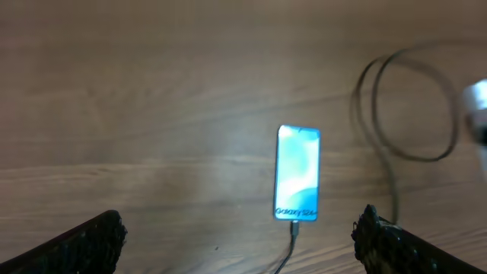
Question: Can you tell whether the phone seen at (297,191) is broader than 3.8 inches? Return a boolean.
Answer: False

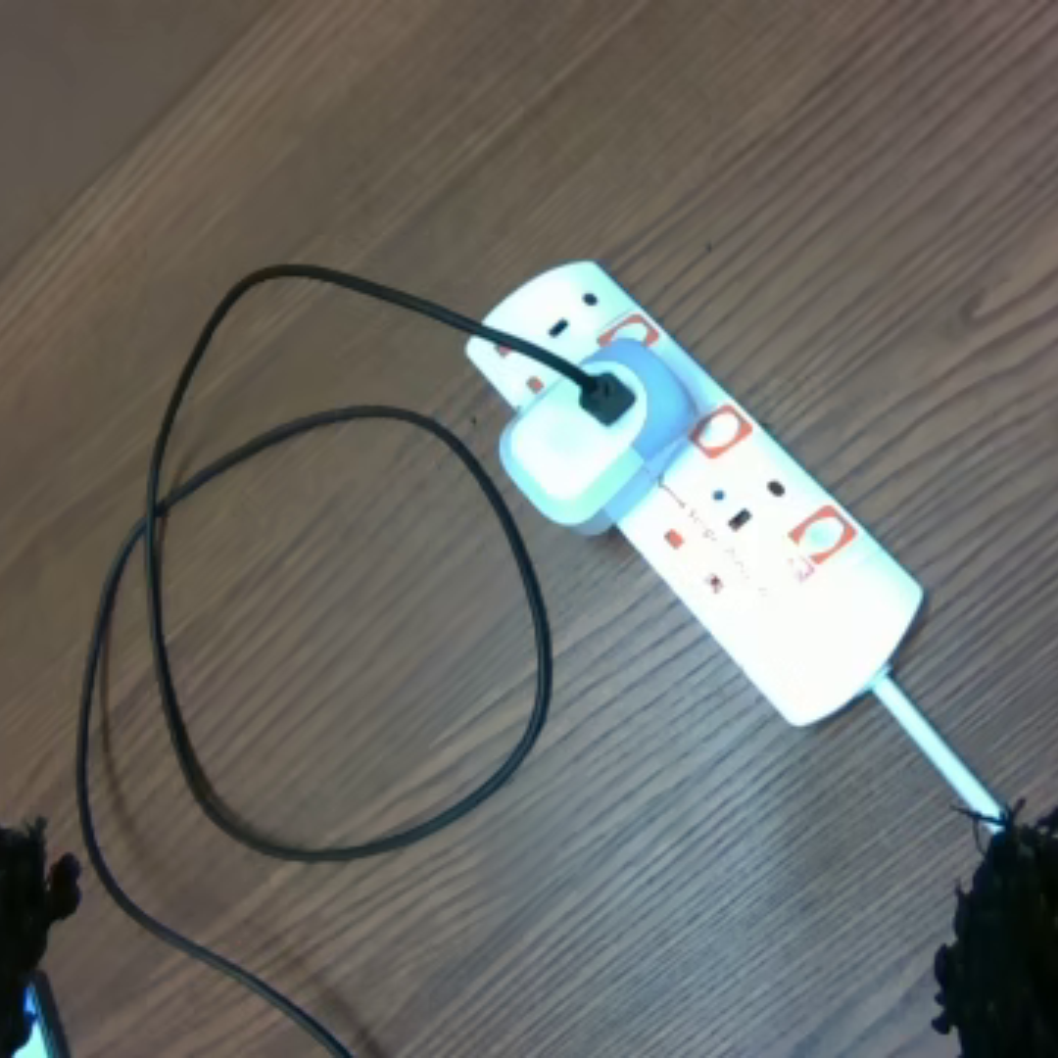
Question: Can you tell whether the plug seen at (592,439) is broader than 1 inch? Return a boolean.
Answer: True

